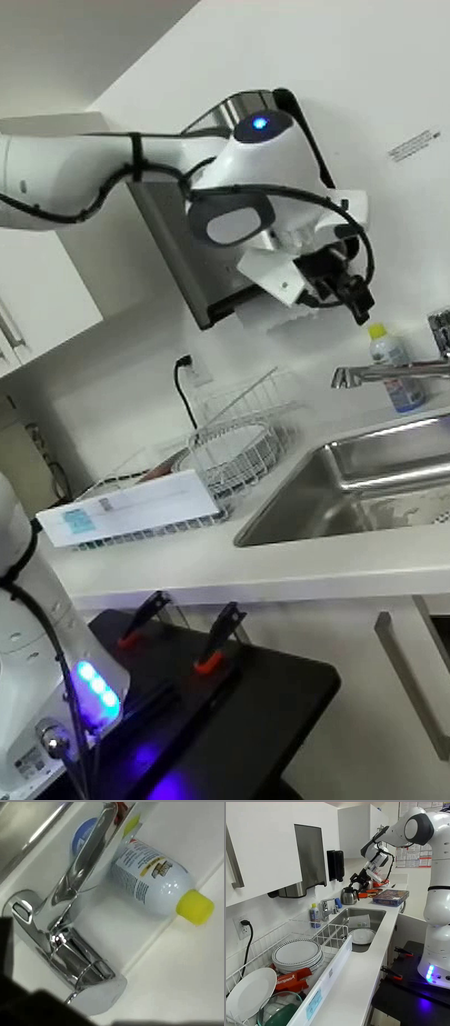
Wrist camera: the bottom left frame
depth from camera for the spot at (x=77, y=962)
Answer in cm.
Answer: 46.9
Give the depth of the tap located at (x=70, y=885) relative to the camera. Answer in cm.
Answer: 42.3
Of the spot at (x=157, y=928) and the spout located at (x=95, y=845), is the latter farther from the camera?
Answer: No
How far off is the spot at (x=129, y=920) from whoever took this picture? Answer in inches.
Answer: 21.9
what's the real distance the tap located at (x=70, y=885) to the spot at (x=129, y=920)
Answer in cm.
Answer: 15.2
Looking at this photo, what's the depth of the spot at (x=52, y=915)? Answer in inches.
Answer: 18.4
